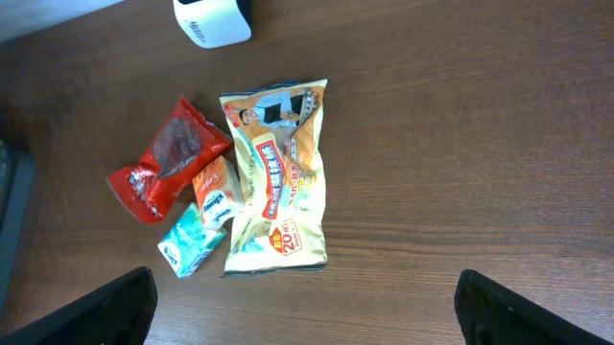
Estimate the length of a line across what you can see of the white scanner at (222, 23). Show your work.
True size ≈ 9.1 cm
Endpoints: (178, 23), (248, 23)
Apparent size = 248 − 178 = 70 px
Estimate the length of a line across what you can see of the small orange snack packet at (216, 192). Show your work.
True size ≈ 5.1 cm
Endpoints: (197, 198), (239, 187)
Apparent size = √((239 − 197)² + (198 − 187)²) = 43 px
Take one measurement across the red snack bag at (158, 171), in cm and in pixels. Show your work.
True size ≈ 15.0 cm
Endpoints: (127, 207), (205, 119)
Apparent size = √((205 − 127)² + (207 − 119)²) = 118 px
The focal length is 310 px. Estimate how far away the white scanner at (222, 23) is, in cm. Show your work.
Distance from the camera = focal length × true size / apparent size = 310 × 9.1 / 70 = 40.3 cm
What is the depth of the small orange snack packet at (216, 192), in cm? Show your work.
Distance from the camera = focal length × true size / apparent size = 310 × 5.1 / 43 = 36.8 cm
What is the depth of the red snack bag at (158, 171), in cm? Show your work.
Distance from the camera = focal length × true size / apparent size = 310 × 15.0 / 118 = 39.4 cm
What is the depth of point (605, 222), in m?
0.26
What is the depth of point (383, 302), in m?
0.31
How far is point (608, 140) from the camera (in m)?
0.27
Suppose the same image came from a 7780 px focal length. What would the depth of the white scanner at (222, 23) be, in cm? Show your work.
Distance from the camera = focal length × true size / apparent size = 7780 × 9.1 / 70 = 1011.4 cm
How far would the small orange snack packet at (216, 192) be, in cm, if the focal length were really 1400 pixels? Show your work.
Distance from the camera = focal length × true size / apparent size = 1400 × 5.1 / 43 = 166.0 cm
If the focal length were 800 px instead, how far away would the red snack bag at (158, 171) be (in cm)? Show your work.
Distance from the camera = focal length × true size / apparent size = 800 × 15.0 / 118 = 101.7 cm
